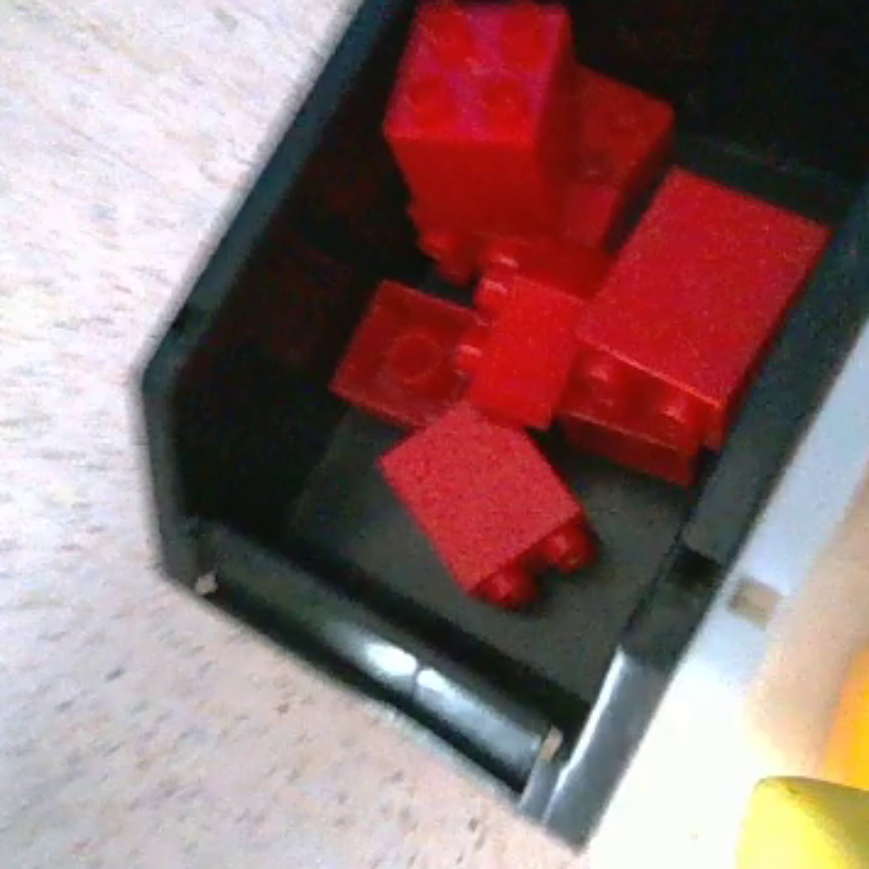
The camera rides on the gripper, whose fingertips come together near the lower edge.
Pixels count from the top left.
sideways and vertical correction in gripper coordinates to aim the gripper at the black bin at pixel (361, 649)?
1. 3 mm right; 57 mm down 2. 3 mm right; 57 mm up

1. 3 mm right; 57 mm down

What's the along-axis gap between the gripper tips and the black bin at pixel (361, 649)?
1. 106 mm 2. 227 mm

1. 106 mm

